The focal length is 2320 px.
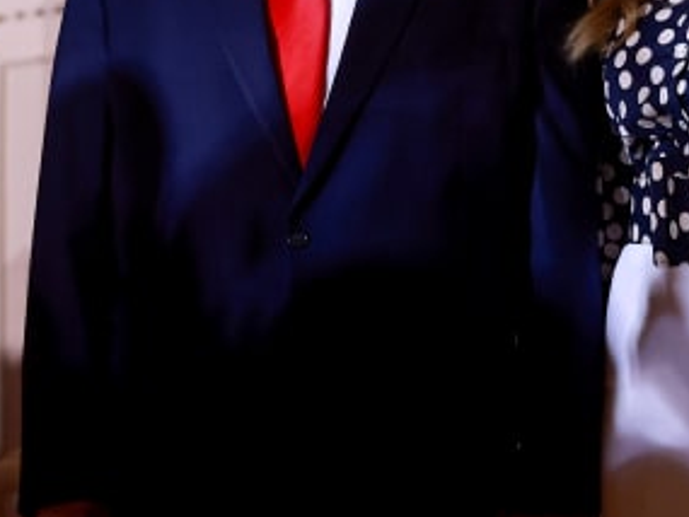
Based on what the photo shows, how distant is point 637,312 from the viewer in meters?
2.60

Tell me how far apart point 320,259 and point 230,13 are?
316 mm

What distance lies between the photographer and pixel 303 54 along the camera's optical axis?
8.80ft

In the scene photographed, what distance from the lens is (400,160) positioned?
2621 millimetres

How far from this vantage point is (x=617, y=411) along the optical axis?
8.56ft

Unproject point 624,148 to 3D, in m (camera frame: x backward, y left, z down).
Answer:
(-2.70, -0.33, -0.13)

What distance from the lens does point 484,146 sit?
2.66 m

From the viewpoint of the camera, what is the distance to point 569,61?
8.87 feet

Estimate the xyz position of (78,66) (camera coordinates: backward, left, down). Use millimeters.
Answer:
(-2772, 317, -229)

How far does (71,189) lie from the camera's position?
108 inches

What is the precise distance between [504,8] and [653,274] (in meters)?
0.37

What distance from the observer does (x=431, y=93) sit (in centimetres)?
265

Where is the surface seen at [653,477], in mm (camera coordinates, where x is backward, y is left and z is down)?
(-2565, -341, 240)

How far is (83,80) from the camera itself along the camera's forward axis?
9.05 ft

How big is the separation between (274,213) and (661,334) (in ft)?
1.49
